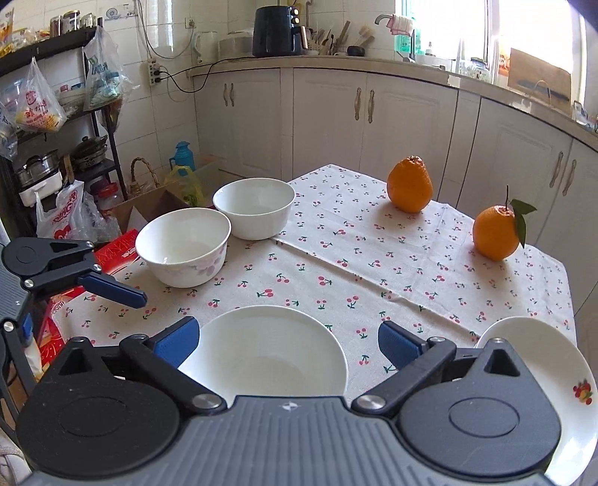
Going by depth from the camera, is the surface at column 122, row 131 the nearer one relative to the surface at column 213, row 189?
Yes.
Going by depth from the camera, is the surface at column 184, row 143 the nearer one relative to the surface at column 236, row 48?
No.
Going by depth from the camera, is the surface at column 203, row 156 the nearer one relative to the surface at column 229, row 122?
No.
Quick check: how far is the surface at column 130, row 76 from the surface at column 184, row 143? Use m.
roughly 0.60 meters
